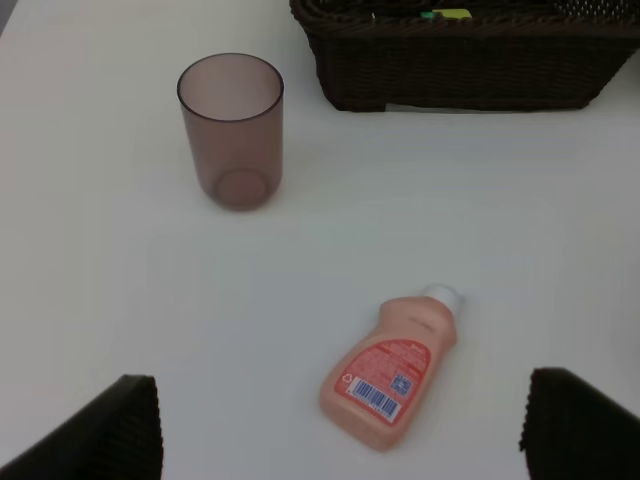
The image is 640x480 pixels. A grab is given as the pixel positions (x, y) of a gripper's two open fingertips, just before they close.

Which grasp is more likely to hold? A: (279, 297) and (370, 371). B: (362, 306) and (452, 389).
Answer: B

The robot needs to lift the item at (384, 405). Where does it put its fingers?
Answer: [[353, 330], [449, 392]]

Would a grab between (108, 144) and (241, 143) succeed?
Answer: No

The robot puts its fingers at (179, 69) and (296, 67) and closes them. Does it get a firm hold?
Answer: No

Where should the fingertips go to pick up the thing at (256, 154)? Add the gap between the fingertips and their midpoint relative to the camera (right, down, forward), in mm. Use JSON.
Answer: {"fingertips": [[168, 122], [299, 114]], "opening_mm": 90, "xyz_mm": [-63, -87, 422]}

